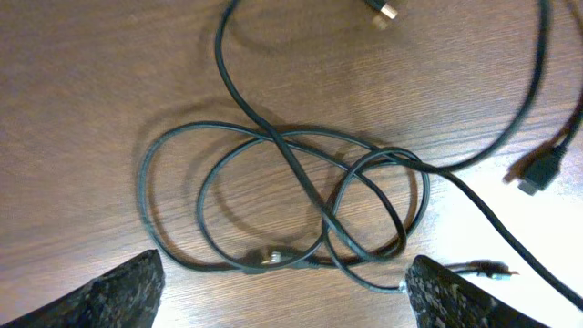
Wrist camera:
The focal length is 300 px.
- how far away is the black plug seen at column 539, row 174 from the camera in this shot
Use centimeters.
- The camera is 27.0 centimetres from the black plug seen at column 539, row 174.
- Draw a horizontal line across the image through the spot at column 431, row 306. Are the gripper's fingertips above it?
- Yes.
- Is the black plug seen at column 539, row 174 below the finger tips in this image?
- No.
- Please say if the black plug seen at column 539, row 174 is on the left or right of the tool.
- Right, that's it.
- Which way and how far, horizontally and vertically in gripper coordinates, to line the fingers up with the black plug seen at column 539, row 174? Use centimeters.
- Aligning the claw with the black plug seen at column 539, row 174 in the tool frame takes 22.9 centimetres to the right and 5.4 centimetres down.
